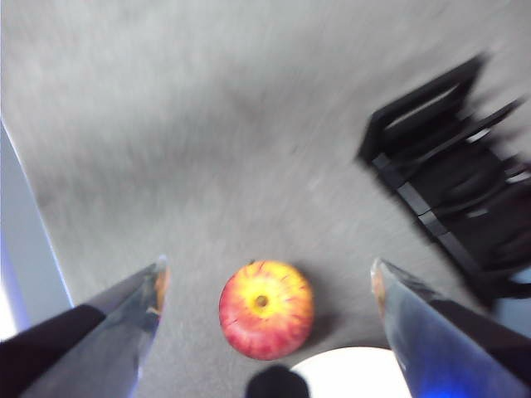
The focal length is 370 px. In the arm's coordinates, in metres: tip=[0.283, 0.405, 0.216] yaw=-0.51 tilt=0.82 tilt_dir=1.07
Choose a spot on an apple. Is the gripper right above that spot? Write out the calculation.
Apple: pixel (265, 308)
Going straight down, the gripper lands at: (269, 319)
Offset right in the picture ≈ -0.003 m
Offset up in the picture ≈ 0.007 m
Picture right, in the arm's axes = (cos(yaw), sin(yaw)) = (cos(-0.51), sin(-0.51)) = (0.873, -0.488)
Picture up, in the arm's axes = (-sin(yaw), cos(yaw)) = (0.488, 0.873)
Move = offset right * picture right + offset up * picture up = -0.003 * (0.873, -0.488) + 0.007 * (0.488, 0.873) = (0.001, 0.008) m
Target = tip + move = (0.283, 0.405) + (0.001, 0.008) = (0.284, 0.413) m
Distance to move = sqrt(0.001^2 + 0.008^2) = 0.008 m
Lined up (within 0.02 m)? 0.008 < 0.02, so yes
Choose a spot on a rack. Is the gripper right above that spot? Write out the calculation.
Rack: pixel (448, 191)
Going straight down, the gripper lands at: (269, 319)
Offset right in the picture ≈ 0.154 m
Offset up in the picture ≈ 0.115 m
Picture right, in the arm's axes = (cos(yaw), sin(yaw)) = (cos(-0.51), sin(-0.51)) = (0.873, -0.488)
Picture up, in the arm's axes = (-sin(yaw), cos(yaw)) = (0.488, 0.873)
Move = offset right * picture right + offset up * picture up = 0.154 * (0.873, -0.488) + 0.115 * (0.488, 0.873) = (0.191, 0.025) m
Target = tip + move = (0.283, 0.405) + (0.191, 0.025) = (0.474, 0.430) m
Distance to move = sqrt(0.191^2 + 0.025^2) = 0.193 m
Lined up (within 0.02 m)? 0.193 >= 0.02, so no
